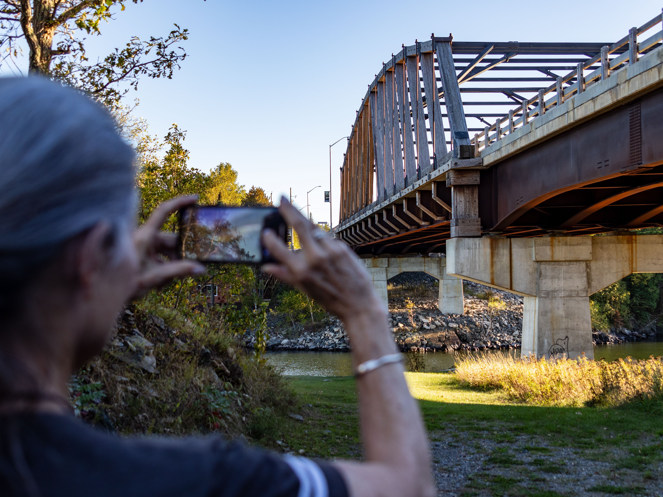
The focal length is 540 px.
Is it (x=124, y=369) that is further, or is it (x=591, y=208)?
(x=591, y=208)

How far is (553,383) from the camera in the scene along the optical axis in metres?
14.8

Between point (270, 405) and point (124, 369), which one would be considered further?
point (270, 405)

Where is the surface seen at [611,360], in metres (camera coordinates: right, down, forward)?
(11.70, 4.69, 22.22)

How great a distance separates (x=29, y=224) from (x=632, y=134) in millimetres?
11619

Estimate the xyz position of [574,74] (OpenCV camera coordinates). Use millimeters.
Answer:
(6036, -4320, 13248)

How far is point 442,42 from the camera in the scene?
2276 centimetres

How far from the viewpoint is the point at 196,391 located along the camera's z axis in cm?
732

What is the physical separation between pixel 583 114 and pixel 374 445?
12187 mm

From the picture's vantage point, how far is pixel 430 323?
150 feet

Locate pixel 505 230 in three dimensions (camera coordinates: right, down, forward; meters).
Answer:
(6.92, -0.70, 21.20)

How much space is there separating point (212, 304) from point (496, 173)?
1060 centimetres

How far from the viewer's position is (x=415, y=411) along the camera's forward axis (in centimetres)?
118

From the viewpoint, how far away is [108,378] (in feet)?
20.5

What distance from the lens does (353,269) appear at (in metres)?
1.29

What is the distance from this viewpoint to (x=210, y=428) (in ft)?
22.6

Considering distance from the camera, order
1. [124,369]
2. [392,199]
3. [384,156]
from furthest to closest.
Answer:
[384,156] → [392,199] → [124,369]

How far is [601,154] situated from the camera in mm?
11423

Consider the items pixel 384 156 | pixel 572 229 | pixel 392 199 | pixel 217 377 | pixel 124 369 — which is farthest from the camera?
pixel 384 156

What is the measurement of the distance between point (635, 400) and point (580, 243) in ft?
23.5

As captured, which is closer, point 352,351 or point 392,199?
point 352,351

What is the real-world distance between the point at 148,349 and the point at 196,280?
9.95 feet

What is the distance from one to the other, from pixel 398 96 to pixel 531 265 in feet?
47.7
